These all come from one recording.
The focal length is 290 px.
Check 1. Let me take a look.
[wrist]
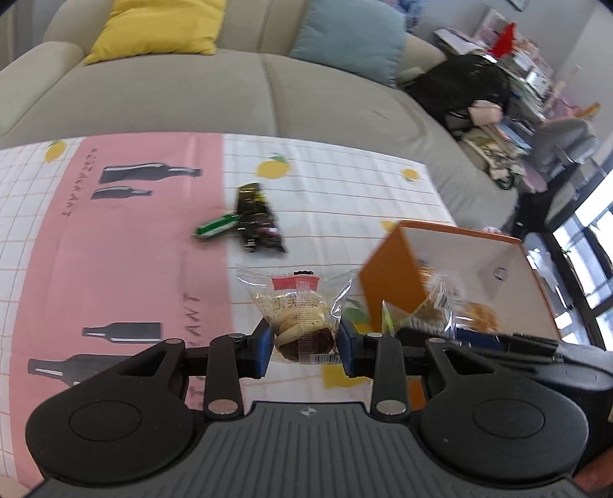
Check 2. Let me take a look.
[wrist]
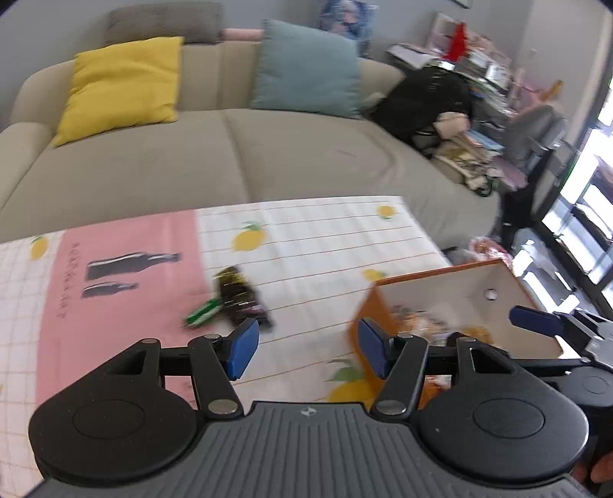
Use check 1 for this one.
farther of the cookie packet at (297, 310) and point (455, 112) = point (455, 112)
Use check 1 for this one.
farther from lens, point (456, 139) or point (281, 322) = point (456, 139)
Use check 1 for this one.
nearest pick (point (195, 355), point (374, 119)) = point (195, 355)
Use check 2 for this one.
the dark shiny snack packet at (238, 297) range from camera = 371 mm
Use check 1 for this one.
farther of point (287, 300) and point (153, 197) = point (153, 197)
